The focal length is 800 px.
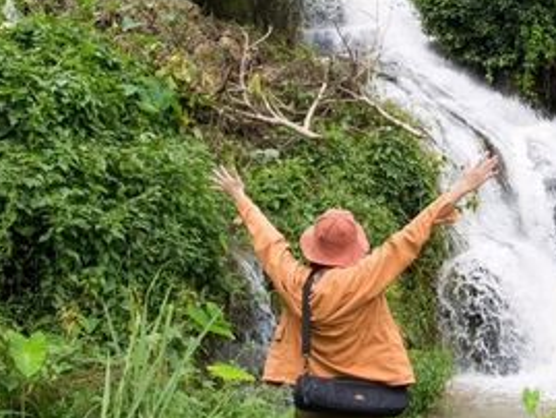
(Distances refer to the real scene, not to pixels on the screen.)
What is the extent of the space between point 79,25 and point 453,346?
473 centimetres

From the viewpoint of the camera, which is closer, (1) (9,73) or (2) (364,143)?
(1) (9,73)

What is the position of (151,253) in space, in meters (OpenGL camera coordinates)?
(-0.79, -0.28, -5.42)

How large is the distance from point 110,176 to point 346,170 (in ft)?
10.2

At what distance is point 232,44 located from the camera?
8.96m

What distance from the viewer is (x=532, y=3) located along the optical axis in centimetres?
1412

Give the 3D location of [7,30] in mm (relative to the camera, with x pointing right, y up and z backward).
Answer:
(-2011, 1369, -6452)

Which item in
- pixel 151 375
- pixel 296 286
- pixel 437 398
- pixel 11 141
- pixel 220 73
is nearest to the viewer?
pixel 296 286

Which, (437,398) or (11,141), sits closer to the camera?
(11,141)

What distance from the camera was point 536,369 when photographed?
26.9ft

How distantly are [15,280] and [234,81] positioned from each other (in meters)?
4.09

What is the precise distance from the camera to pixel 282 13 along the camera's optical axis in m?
12.0

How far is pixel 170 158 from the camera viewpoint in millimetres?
5826

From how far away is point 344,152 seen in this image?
27.4 ft

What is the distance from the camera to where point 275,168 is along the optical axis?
7587 mm

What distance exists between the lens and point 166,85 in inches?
280

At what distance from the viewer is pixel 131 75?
673 centimetres

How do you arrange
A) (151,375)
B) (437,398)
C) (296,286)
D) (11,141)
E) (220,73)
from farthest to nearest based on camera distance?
1. (220,73)
2. (437,398)
3. (11,141)
4. (151,375)
5. (296,286)

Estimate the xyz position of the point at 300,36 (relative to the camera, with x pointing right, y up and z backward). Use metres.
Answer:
(0.37, 2.74, -12.70)

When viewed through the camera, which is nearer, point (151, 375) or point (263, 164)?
point (151, 375)

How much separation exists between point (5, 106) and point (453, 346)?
194 inches

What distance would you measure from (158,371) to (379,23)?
11.9 m

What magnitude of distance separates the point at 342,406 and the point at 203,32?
6821mm
